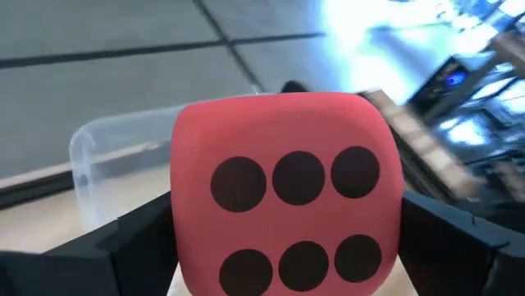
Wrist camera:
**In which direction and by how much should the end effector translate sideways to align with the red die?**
left by 3 mm

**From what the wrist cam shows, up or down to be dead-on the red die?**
up

